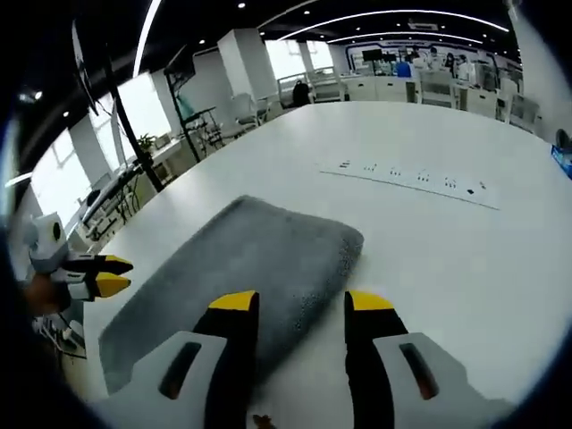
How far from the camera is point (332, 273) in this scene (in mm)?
134

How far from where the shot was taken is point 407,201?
19.8 centimetres

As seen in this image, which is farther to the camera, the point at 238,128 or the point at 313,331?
the point at 238,128

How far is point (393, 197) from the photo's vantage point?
0.685 feet

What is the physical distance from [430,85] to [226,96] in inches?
175.26

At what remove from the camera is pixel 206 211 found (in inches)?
11.74

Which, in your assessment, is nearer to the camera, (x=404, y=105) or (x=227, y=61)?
(x=404, y=105)

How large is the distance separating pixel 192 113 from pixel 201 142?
1.832 feet

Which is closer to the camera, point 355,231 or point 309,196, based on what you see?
point 355,231

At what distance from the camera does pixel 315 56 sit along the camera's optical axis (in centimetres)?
491.6

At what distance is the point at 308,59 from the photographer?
15.740 ft

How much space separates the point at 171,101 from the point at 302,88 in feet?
11.013

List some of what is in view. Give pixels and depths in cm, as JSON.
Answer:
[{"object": "towel", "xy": [241, 264], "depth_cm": 16.6}, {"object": "white power strip", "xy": [402, 174], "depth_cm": 23.8}]

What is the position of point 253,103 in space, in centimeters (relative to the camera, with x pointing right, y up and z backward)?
(-74.5, 182.1, -285.5)

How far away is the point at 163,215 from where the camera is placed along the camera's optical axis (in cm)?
34.4

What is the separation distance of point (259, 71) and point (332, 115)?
4084mm

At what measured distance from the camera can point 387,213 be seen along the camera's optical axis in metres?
0.194

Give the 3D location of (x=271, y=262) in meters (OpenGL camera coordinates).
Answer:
(-0.022, -0.046, -0.157)
